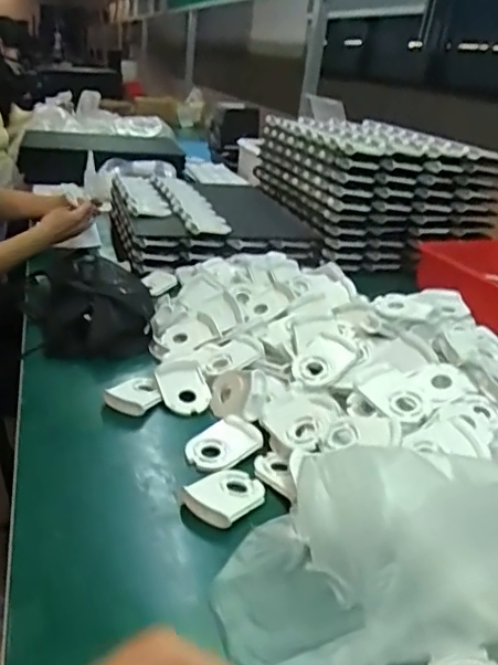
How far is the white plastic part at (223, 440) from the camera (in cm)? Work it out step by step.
Endpoints: (193, 465), (254, 425)
True size ~ 7.8 cm
Size in the image = sqrt((254 - 193)**2 + (465 - 425)**2) = 73 px
Focal length ~ 620 px
Distance = focal length * true size / size in the image = 620 * 7.8 / 73 = 66.2 cm
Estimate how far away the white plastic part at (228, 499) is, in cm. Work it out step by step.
Endpoints: (200, 519), (257, 479)
True size ~ 6.7 cm
Size in the image = sqrt((257 - 200)**2 + (519 - 479)**2) = 70 px
Distance = focal length * true size / size in the image = 620 * 6.7 / 70 = 59.3 cm
